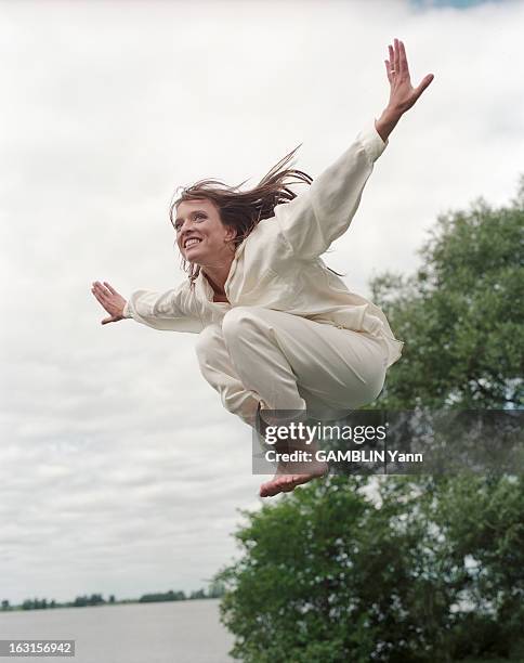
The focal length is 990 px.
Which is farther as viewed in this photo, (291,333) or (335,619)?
(335,619)

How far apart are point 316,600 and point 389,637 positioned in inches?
37.0

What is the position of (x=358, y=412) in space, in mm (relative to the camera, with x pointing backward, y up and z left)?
(-3484, -284, -341)

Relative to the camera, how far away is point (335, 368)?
9.14ft

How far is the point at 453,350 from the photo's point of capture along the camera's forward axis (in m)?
10.9

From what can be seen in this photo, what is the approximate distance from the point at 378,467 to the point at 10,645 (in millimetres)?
4793

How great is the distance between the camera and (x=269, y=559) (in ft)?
37.8

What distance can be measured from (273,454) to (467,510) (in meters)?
7.73

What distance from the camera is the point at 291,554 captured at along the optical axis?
1135 centimetres

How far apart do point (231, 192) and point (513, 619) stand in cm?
888

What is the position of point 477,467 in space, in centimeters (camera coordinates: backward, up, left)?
(-1058, -145, -231)

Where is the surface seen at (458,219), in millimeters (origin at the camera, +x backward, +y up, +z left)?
(-11695, 1324, -2323)

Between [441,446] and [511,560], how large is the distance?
140cm

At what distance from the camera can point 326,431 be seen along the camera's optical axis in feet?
10.1

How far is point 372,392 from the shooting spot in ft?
9.77

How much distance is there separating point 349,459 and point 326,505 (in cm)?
799

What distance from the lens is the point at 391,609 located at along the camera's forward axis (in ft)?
37.6

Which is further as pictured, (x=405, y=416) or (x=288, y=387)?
(x=405, y=416)

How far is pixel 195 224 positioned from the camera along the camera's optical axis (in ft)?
9.05

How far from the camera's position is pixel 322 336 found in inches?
109

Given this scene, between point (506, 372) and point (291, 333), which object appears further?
point (506, 372)
